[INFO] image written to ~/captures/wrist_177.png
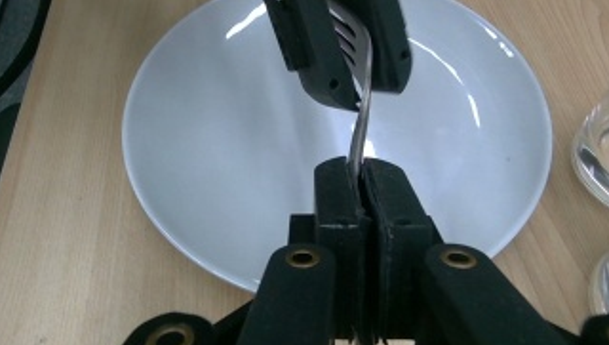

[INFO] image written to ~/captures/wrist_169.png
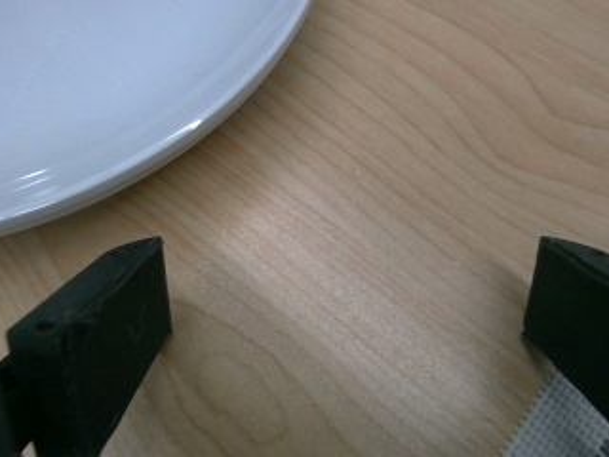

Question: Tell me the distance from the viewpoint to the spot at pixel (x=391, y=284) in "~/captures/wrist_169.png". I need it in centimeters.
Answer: The spot at pixel (x=391, y=284) in "~/captures/wrist_169.png" sits 10.3 cm from the camera.

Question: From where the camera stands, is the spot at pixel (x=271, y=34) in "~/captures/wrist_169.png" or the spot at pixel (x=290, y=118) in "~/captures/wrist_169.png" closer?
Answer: The nearer to the camera, of the spot at pixel (x=271, y=34) in "~/captures/wrist_169.png" and the spot at pixel (x=290, y=118) in "~/captures/wrist_169.png", is the spot at pixel (x=271, y=34) in "~/captures/wrist_169.png".

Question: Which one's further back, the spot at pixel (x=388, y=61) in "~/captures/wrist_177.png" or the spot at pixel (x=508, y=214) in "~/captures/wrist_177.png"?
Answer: Comparing the spot at pixel (x=508, y=214) in "~/captures/wrist_177.png" and the spot at pixel (x=388, y=61) in "~/captures/wrist_177.png", the more distant object is the spot at pixel (x=508, y=214) in "~/captures/wrist_177.png".

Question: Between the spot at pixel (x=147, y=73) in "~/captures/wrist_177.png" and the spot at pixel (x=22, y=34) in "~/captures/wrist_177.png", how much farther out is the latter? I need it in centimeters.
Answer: Taking the spot at pixel (x=147, y=73) in "~/captures/wrist_177.png" as the reference, the spot at pixel (x=22, y=34) in "~/captures/wrist_177.png" is farther away by 98.7 cm.

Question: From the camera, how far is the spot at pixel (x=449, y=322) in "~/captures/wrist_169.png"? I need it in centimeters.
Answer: The estimated depth of the spot at pixel (x=449, y=322) in "~/captures/wrist_169.png" from the camera is 9.8 cm.

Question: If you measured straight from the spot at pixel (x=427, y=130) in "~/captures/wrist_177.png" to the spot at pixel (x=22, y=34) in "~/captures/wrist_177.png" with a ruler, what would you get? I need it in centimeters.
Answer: Between the spot at pixel (x=427, y=130) in "~/captures/wrist_177.png" and the spot at pixel (x=22, y=34) in "~/captures/wrist_177.png", the distance is 137.2 cm.

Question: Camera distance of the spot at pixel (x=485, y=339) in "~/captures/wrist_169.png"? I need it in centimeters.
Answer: Seen from the camera, the spot at pixel (x=485, y=339) in "~/captures/wrist_169.png" lies at a depth of 9.6 cm.

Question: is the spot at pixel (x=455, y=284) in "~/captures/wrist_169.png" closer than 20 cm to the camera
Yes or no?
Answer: Yes.

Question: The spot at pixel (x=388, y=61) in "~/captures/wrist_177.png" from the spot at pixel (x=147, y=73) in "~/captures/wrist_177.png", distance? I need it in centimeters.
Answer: The direct distance between the spot at pixel (x=388, y=61) in "~/captures/wrist_177.png" and the spot at pixel (x=147, y=73) in "~/captures/wrist_177.png" works out to 13.4 cm.

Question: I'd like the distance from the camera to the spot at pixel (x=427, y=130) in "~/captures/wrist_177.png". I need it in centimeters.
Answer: Seen from the camera, the spot at pixel (x=427, y=130) in "~/captures/wrist_177.png" lies at a depth of 20.8 cm.

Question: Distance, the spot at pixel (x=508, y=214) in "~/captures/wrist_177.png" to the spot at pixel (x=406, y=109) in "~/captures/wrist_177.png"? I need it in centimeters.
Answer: The actual distance between the spot at pixel (x=508, y=214) in "~/captures/wrist_177.png" and the spot at pixel (x=406, y=109) in "~/captures/wrist_177.png" is close to 7.8 cm.

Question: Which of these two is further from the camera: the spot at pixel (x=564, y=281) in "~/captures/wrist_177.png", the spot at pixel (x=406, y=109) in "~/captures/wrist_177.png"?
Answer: Given the spot at pixel (x=564, y=281) in "~/captures/wrist_177.png" and the spot at pixel (x=406, y=109) in "~/captures/wrist_177.png", the farther one from the lens is the spot at pixel (x=406, y=109) in "~/captures/wrist_177.png".

